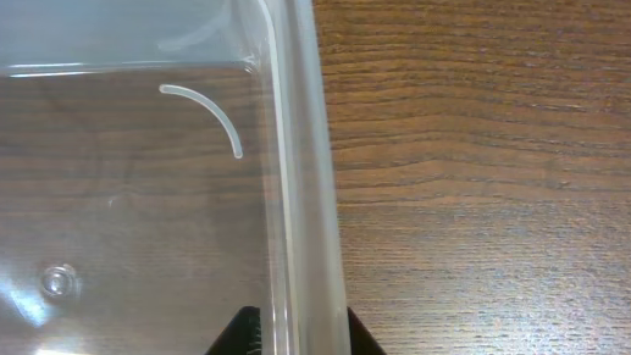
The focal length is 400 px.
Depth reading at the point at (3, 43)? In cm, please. 13.9 centimetres
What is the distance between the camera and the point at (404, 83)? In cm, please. 15.4 centimetres
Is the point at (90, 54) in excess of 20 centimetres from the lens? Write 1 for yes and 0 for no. 0
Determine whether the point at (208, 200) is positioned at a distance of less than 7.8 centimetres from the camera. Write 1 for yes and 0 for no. 0
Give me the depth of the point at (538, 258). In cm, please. 16.7 centimetres
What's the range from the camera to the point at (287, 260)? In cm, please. 15.8 centimetres
